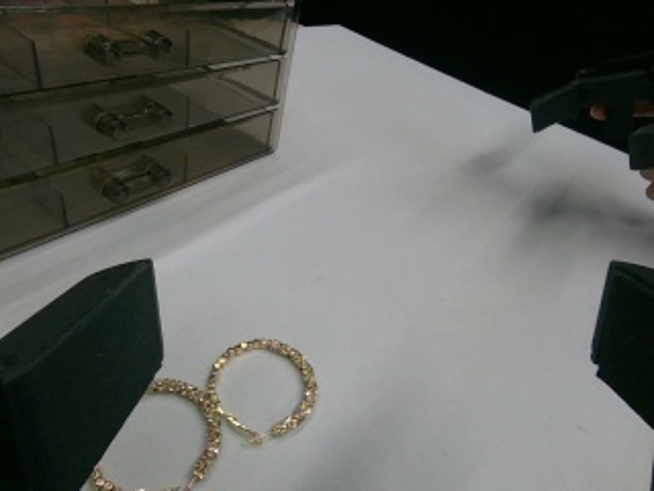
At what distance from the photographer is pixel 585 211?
0.380 metres

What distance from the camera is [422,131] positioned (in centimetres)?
42.7

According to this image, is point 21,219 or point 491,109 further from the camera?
point 491,109

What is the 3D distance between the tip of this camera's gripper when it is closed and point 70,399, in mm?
71

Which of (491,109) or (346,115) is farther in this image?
(491,109)

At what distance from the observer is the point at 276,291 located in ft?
0.747

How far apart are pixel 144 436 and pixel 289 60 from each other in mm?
229

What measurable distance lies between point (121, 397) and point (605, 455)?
0.214 metres

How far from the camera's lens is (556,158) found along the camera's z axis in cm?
45.5

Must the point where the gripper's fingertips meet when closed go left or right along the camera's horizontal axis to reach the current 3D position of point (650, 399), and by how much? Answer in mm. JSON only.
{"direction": "right", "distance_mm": 43}

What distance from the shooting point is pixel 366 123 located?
410 mm

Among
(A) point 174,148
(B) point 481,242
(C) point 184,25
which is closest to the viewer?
(C) point 184,25

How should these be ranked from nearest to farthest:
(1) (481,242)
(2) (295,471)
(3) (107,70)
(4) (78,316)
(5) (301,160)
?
(4) (78,316) < (2) (295,471) < (3) (107,70) < (1) (481,242) < (5) (301,160)

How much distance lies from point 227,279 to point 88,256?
67 mm

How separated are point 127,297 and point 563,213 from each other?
1.219 ft

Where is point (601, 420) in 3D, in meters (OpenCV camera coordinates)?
(0.134, 0.085, 0.211)

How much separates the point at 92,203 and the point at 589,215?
1.231 feet

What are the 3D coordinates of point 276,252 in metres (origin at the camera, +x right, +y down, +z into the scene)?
(-0.028, 0.004, 0.250)

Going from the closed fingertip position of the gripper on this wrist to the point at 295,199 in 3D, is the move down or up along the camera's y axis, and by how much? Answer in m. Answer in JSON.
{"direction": "up", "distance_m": 0.038}

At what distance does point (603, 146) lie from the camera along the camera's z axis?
1.708ft

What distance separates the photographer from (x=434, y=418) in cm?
19.2

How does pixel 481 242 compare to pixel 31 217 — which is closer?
pixel 31 217

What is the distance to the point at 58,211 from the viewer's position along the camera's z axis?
0.209 m

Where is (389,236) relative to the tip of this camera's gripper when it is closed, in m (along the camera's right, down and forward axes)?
(0.028, -0.013, 0.174)

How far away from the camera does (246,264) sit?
237 millimetres

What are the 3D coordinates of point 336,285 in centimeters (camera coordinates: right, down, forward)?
(0.5, 2.2, 24.1)

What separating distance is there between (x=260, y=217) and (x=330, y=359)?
0.104m
